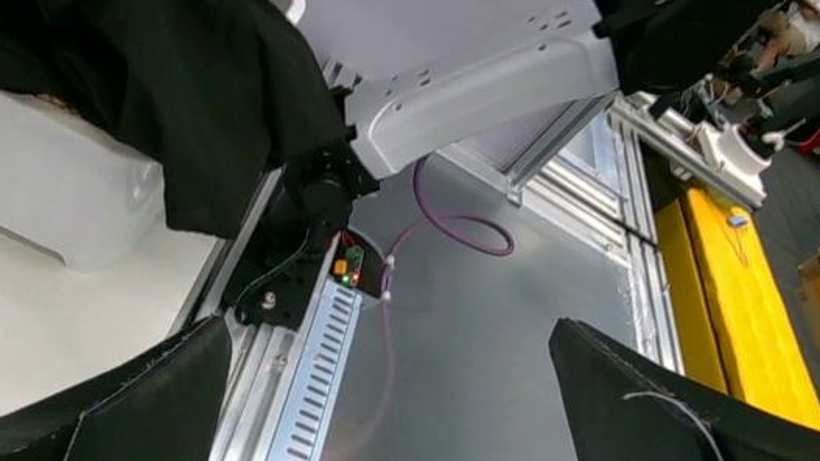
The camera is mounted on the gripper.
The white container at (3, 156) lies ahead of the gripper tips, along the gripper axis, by 0.191 meters.
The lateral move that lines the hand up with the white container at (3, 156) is 0.233 meters left.
